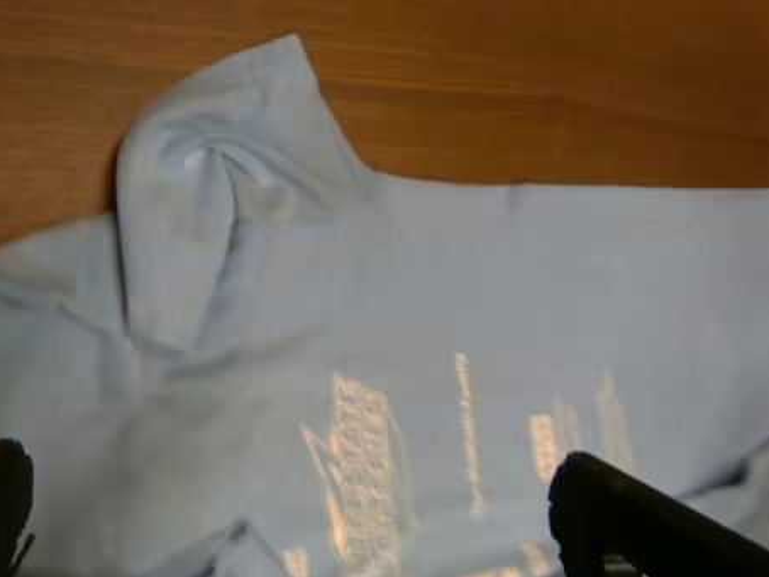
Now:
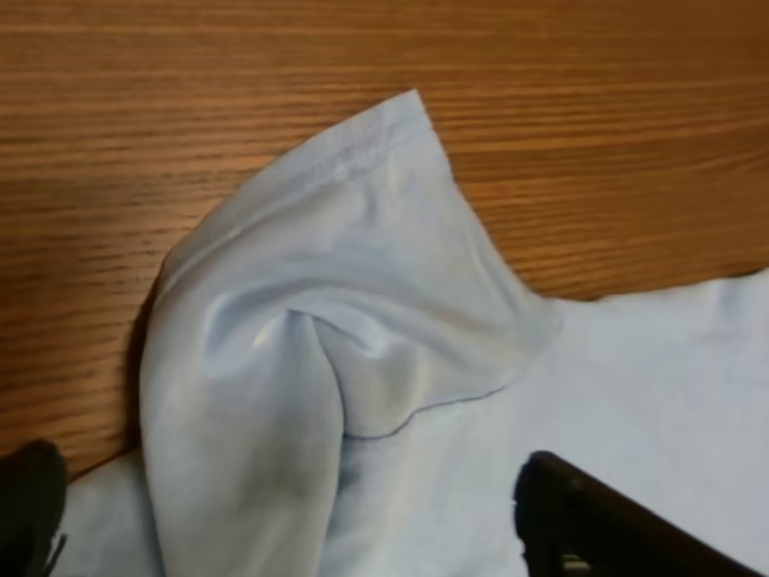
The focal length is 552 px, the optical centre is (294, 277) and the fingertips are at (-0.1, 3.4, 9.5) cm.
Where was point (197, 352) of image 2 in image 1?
[150, 158]
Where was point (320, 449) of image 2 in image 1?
[219, 221]
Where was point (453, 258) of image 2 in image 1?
[315, 138]
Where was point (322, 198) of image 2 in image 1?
[233, 89]
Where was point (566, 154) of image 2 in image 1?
[400, 91]
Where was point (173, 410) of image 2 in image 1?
[135, 187]
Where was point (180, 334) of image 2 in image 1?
[141, 146]
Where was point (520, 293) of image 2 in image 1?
[358, 166]
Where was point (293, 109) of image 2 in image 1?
[221, 38]
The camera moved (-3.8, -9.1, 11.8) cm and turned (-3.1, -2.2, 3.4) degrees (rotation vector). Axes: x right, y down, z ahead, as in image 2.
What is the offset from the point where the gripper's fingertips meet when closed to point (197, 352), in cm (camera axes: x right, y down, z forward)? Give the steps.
Same point in image 1: (150, 158)
Lens distortion: small
With the camera's turn undone = (150, 158) rotated by (3.1, 2.2, -3.4) degrees = (163, 136)
Disparity in y = 136 - 352 = -216 px
Pixels from centre = 136 - 277 = -141 px
Depth = (focal length * move down - pixels from centre * move ahead) / disparity = (552 * (-9.1) - (-141) * 11.8) / (-216) = (-5023.2 - (-1663.8)) / (-216) = -3359.4 / (-216) = 15.6 cm
Right of the camera = (x - centre x) * depth / focal length = (197 - 294) * 15.6 / 552 = -2.7 cm
Down from the camera = (y - centre y) * depth / focal length = (352 - 277) * 15.6 / 552 = 2.1 cm
From the fingertips = (right, down, depth) - fingertips = (-2.7, 2.1, 15.6) - (-0.1, 3.4, 9.5) = (-2.6, -1.3, 6.1) cm
Is that point where the fingertips would close? no
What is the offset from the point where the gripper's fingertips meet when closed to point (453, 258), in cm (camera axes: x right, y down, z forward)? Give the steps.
Same point in image 1: (315, 138)
Lens distortion: small
With the camera's turn undone = (315, 138) rotated by (3.1, 2.2, -3.4) degrees = (327, 104)
Disparity in y = 104 - 258 = -154 px
Pixels from centre = 104 - 277 = -173 px
Depth = (focal length * move down - pixels from centre * move ahead) / disparity = (552 * (-9.1) - (-173) * 11.8) / (-154) = (-5023.2 - (-2041.4)) / (-154) = -2981.8 / (-154) = 19.4 cm
Right of the camera = (x - centre x) * depth / focal length = (453 - 294) * 19.4 / 552 = 5.6 cm
Down from the camera = (y - centre y) * depth / focal length = (258 - 277) * 19.4 / 552 = -0.7 cm
From the fingertips = (right, down, depth) - fingertips = (5.6, -0.7, 19.4) - (-0.1, 3.4, 9.5) = (5.7, -4.1, 9.9) cm
Is that point where the fingertips would close? no
